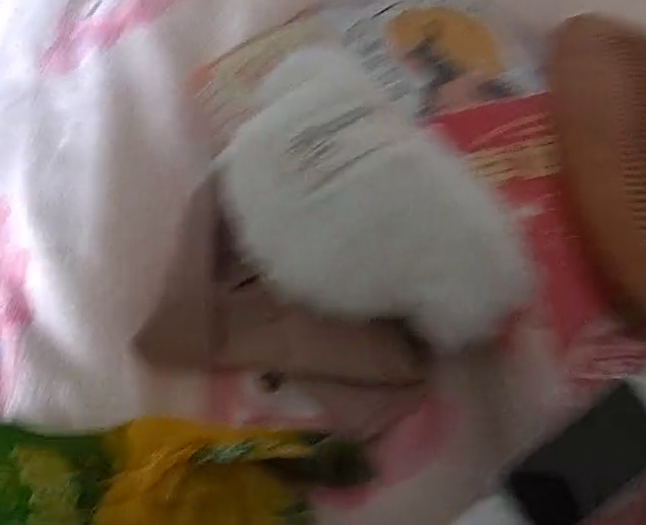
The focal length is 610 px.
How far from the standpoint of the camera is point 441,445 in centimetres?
14.0

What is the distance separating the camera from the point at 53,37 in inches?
10.48

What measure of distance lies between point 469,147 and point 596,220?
41 millimetres

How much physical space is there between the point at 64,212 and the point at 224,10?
10.3 cm

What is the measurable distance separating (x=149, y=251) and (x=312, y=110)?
0.072 m

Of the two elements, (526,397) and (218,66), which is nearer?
(526,397)

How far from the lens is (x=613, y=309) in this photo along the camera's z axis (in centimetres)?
13.9

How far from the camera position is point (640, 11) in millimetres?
180

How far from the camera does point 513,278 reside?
5.52 inches

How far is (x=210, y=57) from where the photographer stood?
221mm

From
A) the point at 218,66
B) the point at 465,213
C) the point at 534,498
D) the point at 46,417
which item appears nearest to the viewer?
the point at 534,498

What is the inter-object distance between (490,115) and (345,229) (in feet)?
0.203

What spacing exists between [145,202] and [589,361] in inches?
5.69

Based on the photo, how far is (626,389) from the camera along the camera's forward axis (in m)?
0.126

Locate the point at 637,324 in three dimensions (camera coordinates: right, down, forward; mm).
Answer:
(77, 11, 136)

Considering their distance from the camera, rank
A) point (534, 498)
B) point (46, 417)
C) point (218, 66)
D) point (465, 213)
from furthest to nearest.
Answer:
point (218, 66) → point (46, 417) → point (465, 213) → point (534, 498)

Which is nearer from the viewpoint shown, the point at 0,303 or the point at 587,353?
the point at 587,353

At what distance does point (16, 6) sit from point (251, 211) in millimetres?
253

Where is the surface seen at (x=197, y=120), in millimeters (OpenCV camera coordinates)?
(-42, -51, 208)

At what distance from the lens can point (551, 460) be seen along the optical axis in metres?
0.122

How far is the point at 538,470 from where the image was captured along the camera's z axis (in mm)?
122

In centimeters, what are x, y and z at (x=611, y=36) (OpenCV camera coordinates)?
(9.4, -8.0, 17.6)

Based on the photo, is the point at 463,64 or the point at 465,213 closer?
the point at 465,213
